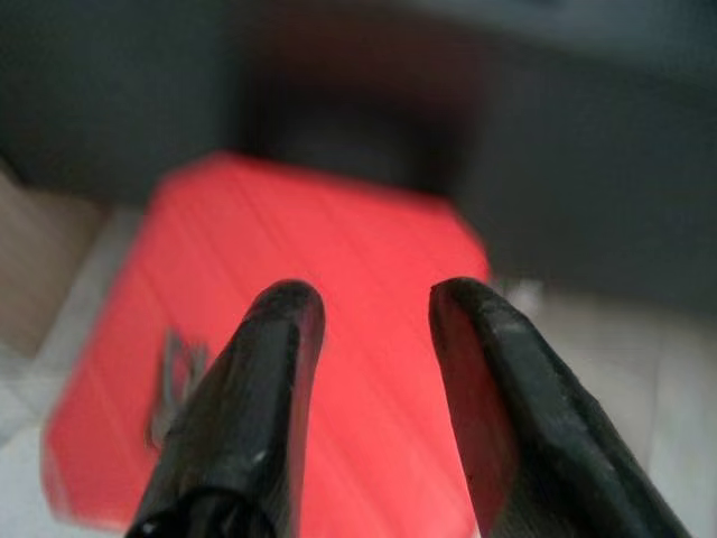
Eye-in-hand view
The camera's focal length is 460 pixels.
Which of the two, the point at column 596, row 360 or the point at column 160, row 66, is further from the camera? Answer: The point at column 596, row 360 is the more distant one.
Which sits closer to the camera, the point at column 235, row 270 or the keys @ column 174, row 382, in this frame? Answer: That's the keys @ column 174, row 382.
What depth does the camera see the point at column 425, row 501 at? Answer: Approximately 10.4 inches.
Distance of the point at column 185, row 339 from camera < 6 inches? Write 1 for yes and 0 for no. Answer: 0
Quick one: depth of the point at column 146, row 248? Answer: Estimated at 12.3 inches.
Distance of the point at column 365, row 402 from the lens? Answer: I'd say 11.2 inches.
What's the distance between the point at column 596, row 360 and the keys @ column 174, row 382? Answer: They're about 30.8 inches apart.
